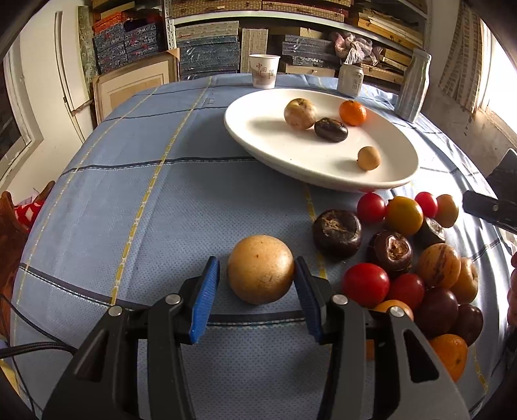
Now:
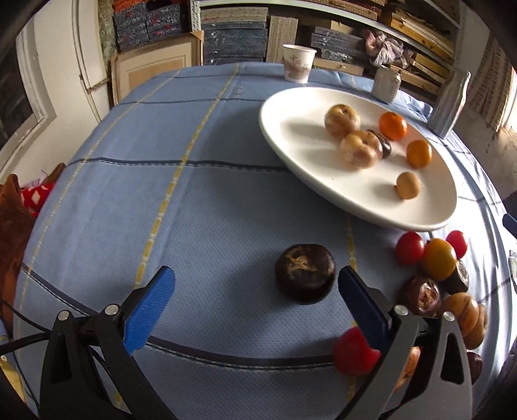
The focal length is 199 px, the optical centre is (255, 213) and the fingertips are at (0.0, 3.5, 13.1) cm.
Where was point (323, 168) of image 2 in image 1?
[283, 151]
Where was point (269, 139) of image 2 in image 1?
[233, 133]
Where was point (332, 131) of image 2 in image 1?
[291, 122]
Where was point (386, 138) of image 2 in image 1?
[346, 124]
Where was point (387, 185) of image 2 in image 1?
[348, 161]
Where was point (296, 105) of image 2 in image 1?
[259, 105]
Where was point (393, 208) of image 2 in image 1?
[352, 175]
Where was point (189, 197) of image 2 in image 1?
[167, 187]
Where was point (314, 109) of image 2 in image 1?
[276, 107]
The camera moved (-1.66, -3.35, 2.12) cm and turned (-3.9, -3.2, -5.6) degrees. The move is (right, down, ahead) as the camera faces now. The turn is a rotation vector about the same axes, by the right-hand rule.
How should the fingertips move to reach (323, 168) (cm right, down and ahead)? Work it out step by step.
In image 1: (283, 151)
Lens distortion: small
Corrected for the turn = (283, 151) rotated by (3.9, 3.2, 5.6) degrees = (302, 139)
Disparity in y = 139 - 168 = -29 px
Pixels from centre = 139 - 213 = -74 px
Depth = (focal length × move down - pixels from centre × move ahead) / disparity = (199 × (-3.35) - (-74) × 2.12) / (-29) = (-666.65 - (-156.88)) / (-29) = -509.77 / (-29) = 17.6 cm
Right of the camera ≈ 6.4 cm
Down from the camera ≈ -4.2 cm
From the fingertips = (right, down, depth) - fingertips = (6.4, -4.2, 17.6) - (0.0, 3.5, 13.1) = (6.4, -7.7, 4.5) cm
Between the fingers? no
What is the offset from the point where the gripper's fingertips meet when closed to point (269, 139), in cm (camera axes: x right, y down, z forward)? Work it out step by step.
In image 1: (233, 133)
Lens distortion: too large to triangulate
Estimated depth ≈ 15.6 cm
Right of the camera ≈ 1.2 cm
Down from the camera ≈ -6.1 cm
From the fingertips = (right, down, depth) - fingertips = (1.2, -6.1, 15.6) - (0.0, 3.5, 13.1) = (1.2, -9.6, 2.5) cm
Between the fingers? no
